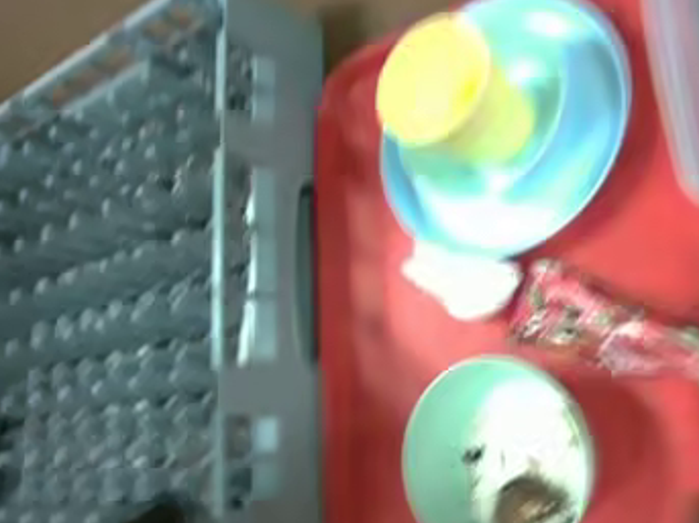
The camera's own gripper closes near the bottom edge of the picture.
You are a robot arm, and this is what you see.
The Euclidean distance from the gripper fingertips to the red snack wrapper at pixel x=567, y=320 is 31.8 centimetres.
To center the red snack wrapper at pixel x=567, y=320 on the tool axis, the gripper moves 7.4 centimetres to the right and 12.0 centimetres down.
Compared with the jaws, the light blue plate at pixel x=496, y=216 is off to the right.
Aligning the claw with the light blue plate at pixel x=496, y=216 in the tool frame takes 3.4 centimetres to the right and 7.6 centimetres down.
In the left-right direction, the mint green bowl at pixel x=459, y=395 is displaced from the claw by 0.9 centimetres to the right.
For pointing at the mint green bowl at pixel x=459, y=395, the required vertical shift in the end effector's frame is down.
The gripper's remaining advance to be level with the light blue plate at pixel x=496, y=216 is 35.3 centimetres.
